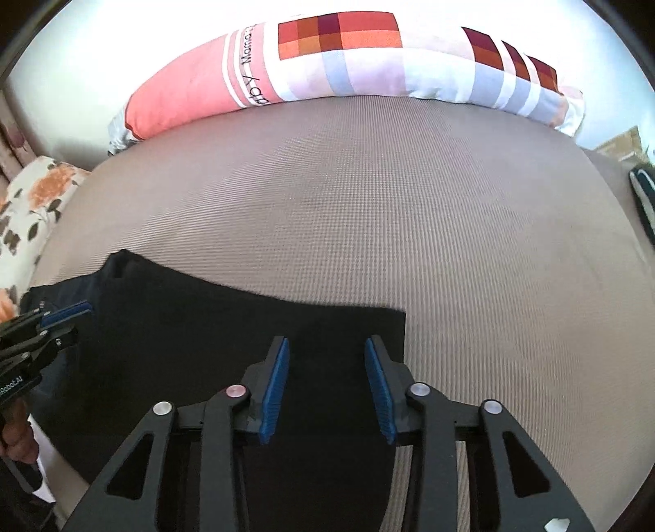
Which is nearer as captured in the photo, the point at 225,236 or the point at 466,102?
the point at 225,236

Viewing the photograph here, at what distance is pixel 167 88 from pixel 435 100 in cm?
47.8

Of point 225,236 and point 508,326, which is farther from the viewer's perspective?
point 225,236

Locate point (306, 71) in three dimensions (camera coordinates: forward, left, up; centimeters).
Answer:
(27.0, 2.7, 29.4)

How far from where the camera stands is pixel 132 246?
0.23 m

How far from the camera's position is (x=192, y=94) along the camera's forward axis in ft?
1.01

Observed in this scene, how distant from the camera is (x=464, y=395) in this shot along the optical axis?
0.12 m

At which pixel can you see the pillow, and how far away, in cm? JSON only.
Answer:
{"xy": [328, 61], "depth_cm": 25.3}

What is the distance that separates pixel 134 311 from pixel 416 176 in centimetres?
27.5

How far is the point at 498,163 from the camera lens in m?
0.22

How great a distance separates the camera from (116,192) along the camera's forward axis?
31.0 centimetres

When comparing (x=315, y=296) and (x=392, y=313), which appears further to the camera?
(x=315, y=296)

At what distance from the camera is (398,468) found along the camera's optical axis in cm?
10.8

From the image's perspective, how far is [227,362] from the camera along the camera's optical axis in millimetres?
141

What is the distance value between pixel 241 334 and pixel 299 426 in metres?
0.07

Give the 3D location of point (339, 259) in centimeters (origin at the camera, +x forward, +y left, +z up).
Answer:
(18.0, -1.0, 1.3)

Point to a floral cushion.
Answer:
(29, 213)

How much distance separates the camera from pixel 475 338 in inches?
5.46

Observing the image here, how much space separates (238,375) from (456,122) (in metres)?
0.38
